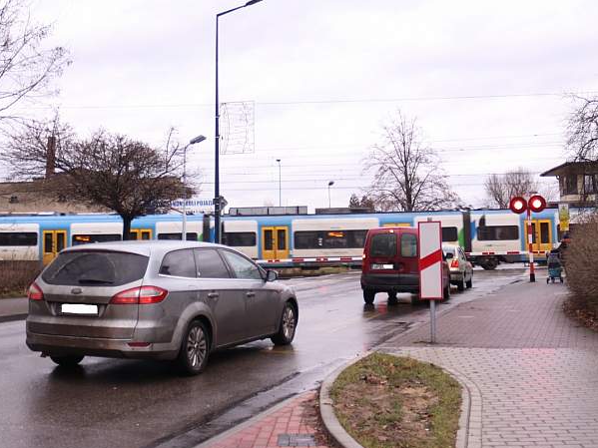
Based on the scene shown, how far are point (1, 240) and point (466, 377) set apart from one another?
3597 cm

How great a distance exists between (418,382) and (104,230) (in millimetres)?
33181

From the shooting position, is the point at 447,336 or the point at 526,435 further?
the point at 447,336

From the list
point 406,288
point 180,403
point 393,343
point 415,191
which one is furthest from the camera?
point 415,191

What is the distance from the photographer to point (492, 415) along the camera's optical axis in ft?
18.1

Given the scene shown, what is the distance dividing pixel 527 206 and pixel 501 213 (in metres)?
14.9

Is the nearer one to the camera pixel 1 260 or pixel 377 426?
pixel 377 426

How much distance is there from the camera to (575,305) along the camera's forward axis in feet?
42.5

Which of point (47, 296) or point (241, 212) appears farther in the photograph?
point (241, 212)

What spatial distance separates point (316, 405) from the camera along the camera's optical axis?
5.93m

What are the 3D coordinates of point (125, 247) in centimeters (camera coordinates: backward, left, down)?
(-764, 205, 28)

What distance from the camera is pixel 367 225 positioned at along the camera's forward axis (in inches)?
1491

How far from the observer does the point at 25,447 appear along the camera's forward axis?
485 cm

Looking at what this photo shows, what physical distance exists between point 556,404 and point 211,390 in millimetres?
3402

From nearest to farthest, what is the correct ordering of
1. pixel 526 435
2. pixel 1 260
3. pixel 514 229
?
1. pixel 526 435
2. pixel 1 260
3. pixel 514 229

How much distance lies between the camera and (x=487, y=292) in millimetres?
19817

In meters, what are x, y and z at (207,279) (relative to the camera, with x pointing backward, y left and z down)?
(-8.11, 1.15, 0.70)

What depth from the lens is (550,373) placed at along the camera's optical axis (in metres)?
7.22

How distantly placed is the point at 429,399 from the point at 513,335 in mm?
4674

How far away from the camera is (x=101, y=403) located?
20.7ft

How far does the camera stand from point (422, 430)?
5116 millimetres

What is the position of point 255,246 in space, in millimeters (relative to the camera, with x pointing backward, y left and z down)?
(-38525, 2603, 1358)

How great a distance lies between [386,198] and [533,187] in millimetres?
36435
